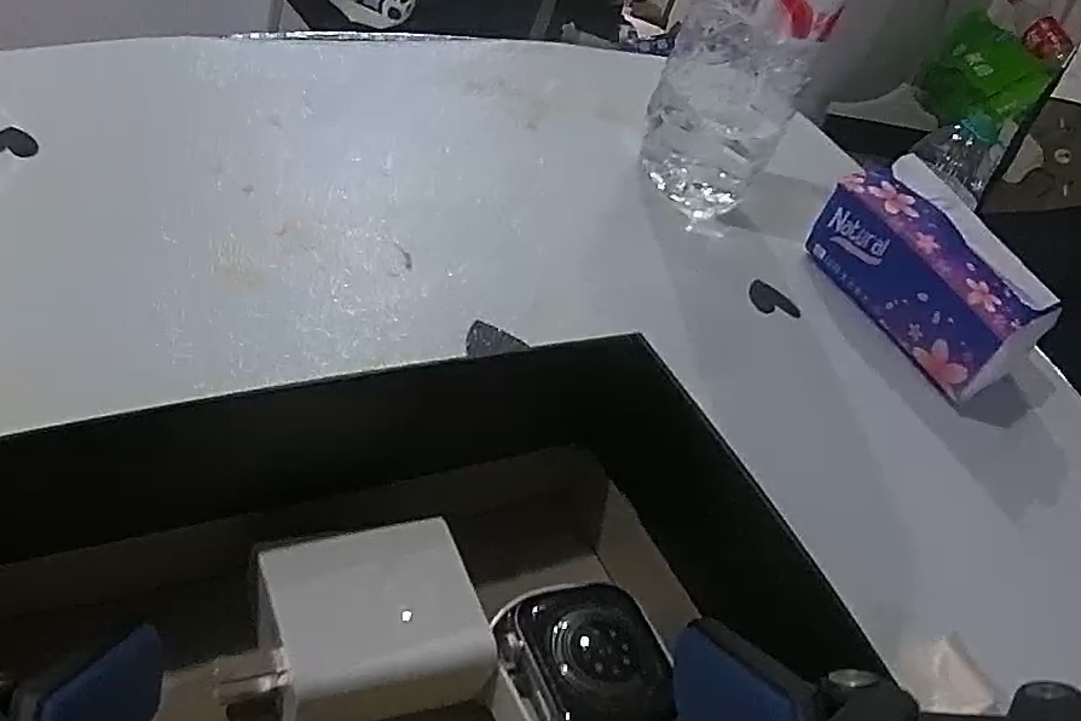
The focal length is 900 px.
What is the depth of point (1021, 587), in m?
0.31
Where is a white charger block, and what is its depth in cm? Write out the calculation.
Pixel: (375, 622)
Endpoints: (264, 646), (478, 602)
Apparent size = sqrt((478 - 264)^2 + (646 - 602)^2) = 218 px
True size: about 5.2 cm
Distance from the camera = focal length * true size / apparent size = 900 * 5.2 / 218 = 21.5 cm
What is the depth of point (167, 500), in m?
0.20
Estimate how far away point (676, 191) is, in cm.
43.5
